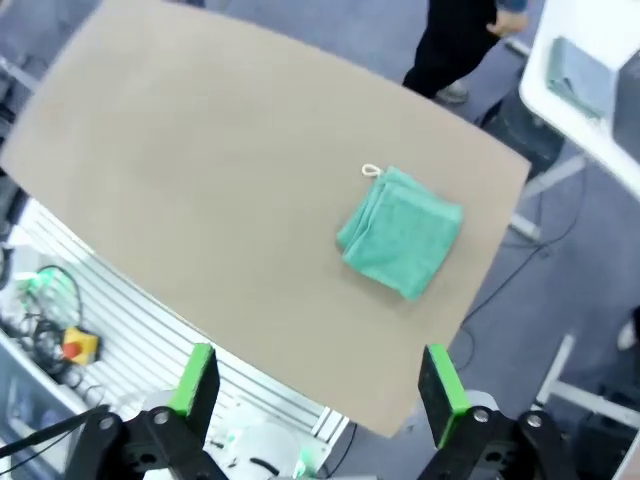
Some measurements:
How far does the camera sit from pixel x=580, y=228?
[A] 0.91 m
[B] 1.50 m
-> B
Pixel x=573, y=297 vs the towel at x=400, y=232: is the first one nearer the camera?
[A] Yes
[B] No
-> B
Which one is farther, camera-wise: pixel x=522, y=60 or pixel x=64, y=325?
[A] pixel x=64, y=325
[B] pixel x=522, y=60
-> B
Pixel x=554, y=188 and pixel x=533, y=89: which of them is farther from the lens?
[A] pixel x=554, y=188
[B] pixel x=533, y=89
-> A
